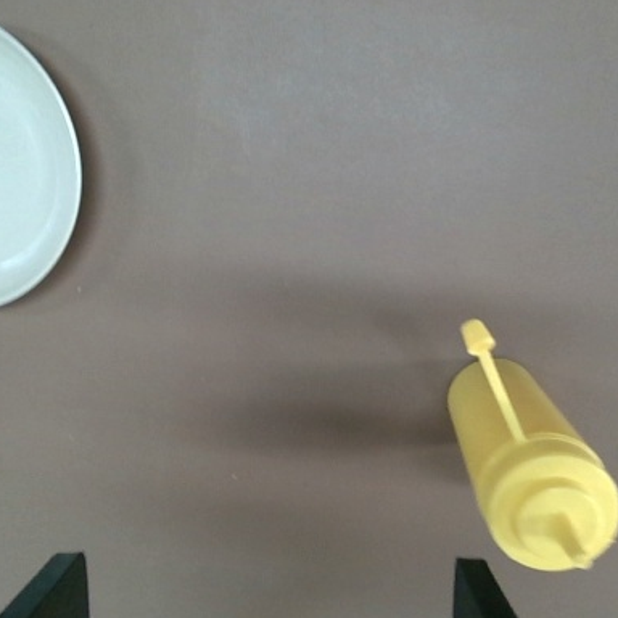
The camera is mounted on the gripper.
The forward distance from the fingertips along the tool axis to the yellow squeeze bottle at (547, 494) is 11.3 cm.
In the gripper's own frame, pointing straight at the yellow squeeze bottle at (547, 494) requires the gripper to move down.
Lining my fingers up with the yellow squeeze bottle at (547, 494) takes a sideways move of 11.6 cm right.
